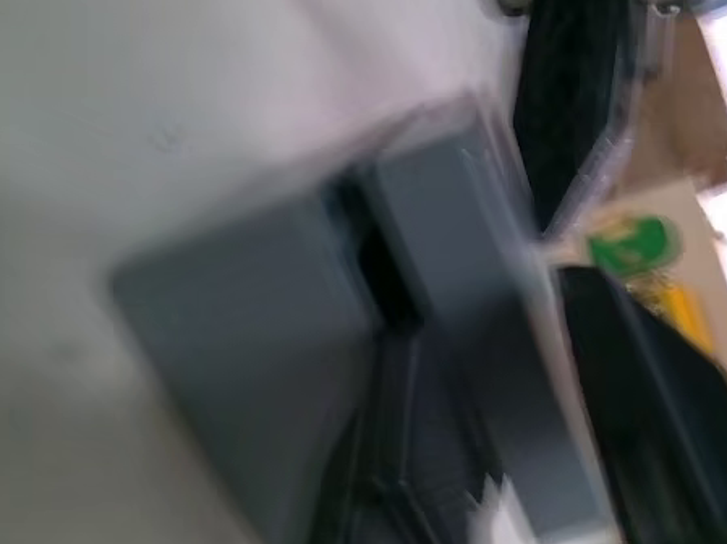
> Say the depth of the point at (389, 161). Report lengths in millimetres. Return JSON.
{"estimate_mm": 90}
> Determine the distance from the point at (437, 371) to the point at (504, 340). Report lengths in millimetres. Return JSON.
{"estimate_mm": 12}
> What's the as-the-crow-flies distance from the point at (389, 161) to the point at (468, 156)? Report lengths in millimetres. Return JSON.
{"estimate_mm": 11}
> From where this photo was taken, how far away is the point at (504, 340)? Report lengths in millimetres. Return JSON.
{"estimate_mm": 94}
